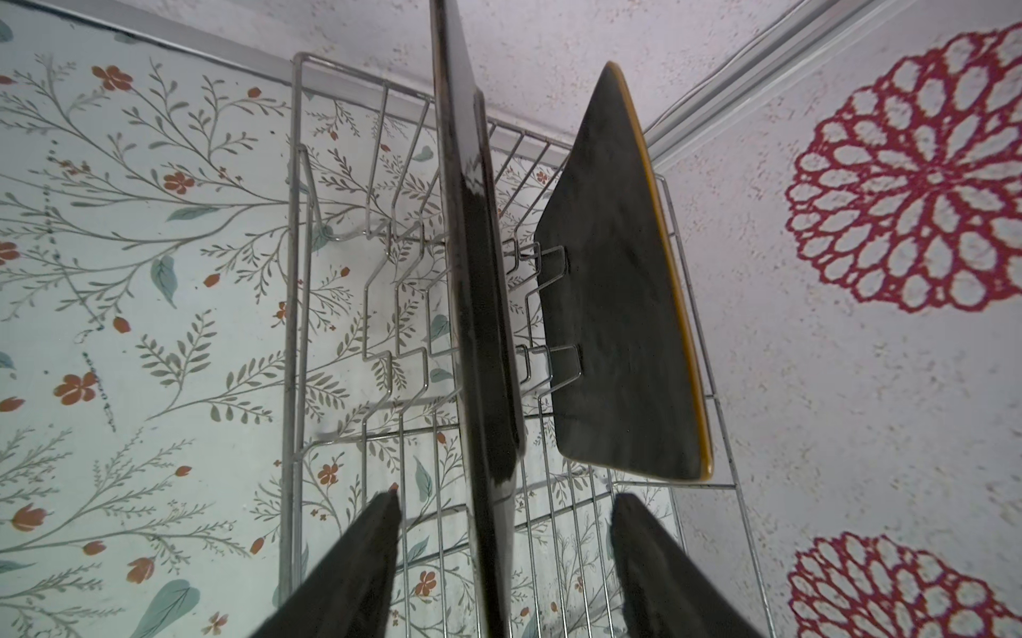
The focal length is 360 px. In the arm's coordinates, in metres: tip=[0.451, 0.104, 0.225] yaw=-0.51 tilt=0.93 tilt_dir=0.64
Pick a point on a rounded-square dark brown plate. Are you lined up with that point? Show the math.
Rounded-square dark brown plate: pixel (619, 309)
Where the gripper would land, going straight down: (368, 476)
Gap right in the picture ≈ 0.103 m
Gap up in the picture ≈ 0.088 m
Picture right, in the arm's axes = (cos(yaw), sin(yaw)) = (cos(-0.51), sin(-0.51)) = (0.873, -0.488)
Picture up, in the arm's axes = (-sin(yaw), cos(yaw)) = (0.488, 0.873)
Move = gap right × picture right + gap up × picture up = 0.103 × (0.873, -0.488) + 0.088 × (0.488, 0.873) = (0.133, 0.027) m
Goal = tip + move = (0.451, 0.104) + (0.133, 0.027) = (0.584, 0.131) m
Length of the move = √(0.133² + 0.027²) = 0.136 m
Lined up (within 0.02 m)? 0.136 ≥ 0.02, so no
